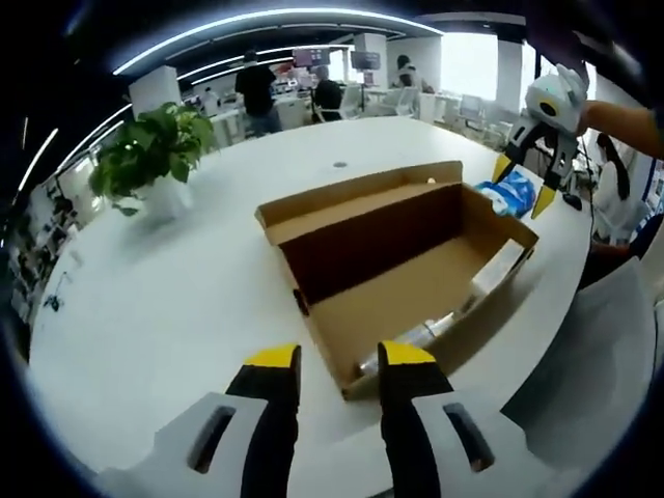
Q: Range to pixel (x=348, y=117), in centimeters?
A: ~243.5 centimeters
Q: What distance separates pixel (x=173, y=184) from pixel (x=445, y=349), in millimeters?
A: ~617 millimeters
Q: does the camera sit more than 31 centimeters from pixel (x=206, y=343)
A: No
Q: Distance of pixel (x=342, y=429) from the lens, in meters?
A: ~0.155 meters
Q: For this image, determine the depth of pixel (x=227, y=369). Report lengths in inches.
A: ~7.8 inches
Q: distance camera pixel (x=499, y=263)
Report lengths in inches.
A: ~8.2 inches
